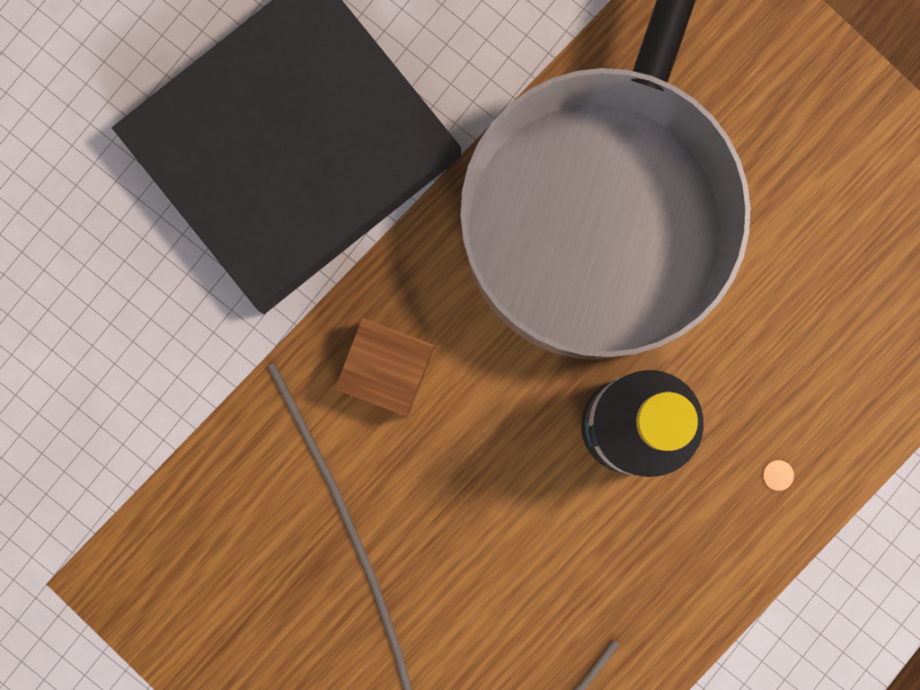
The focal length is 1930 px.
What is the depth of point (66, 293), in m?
1.225
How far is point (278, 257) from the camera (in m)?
1.183
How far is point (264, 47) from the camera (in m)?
1.190
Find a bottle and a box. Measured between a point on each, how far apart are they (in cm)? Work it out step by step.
Bottle: at (643, 424), depth ~ 99.0 cm
Box: at (287, 144), depth ~ 118.6 cm
Difference in the image plane ~ 25.8 cm
Depth difference = 118.6 - 99.0 = 19.6 cm
Distance = sqrt(difference in the image plane**2 + depth difference**2) = sqrt(25.8**2 + 19.6**2) = 32.4 cm
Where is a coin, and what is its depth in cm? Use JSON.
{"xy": [778, 475], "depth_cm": 121.7}
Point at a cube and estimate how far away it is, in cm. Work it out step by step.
Location: (384, 367)
Opposite edges: (348, 353), (421, 381)
Size in the image = sqrt((421 - 348)**2 + (381 - 353)**2) = 78 px
Real size ~ 4.8 cm
Depth = focal length * real size / size in the image = 1930 * 4.8 / 78 = 118.8 cm
